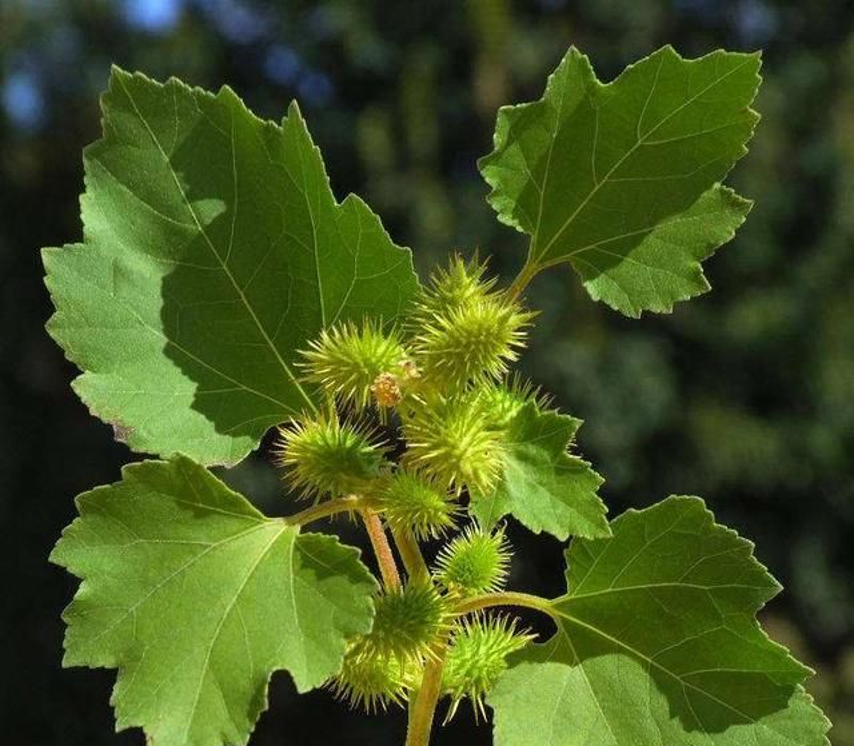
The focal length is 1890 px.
Question: Find the distance between the broad green leaf at (210, 270) and the camera. [cm]
Answer: 35.1 cm

Question: depth of the cluster of burs
[cm]
Answer: 32.9 cm

Question: Estimate the camera's range to the point at (251, 573). [cm]
Answer: 32.7 cm

Question: I need to know: is the point at (482, 288) over 65 cm from the camera? Answer yes or no.
Answer: no

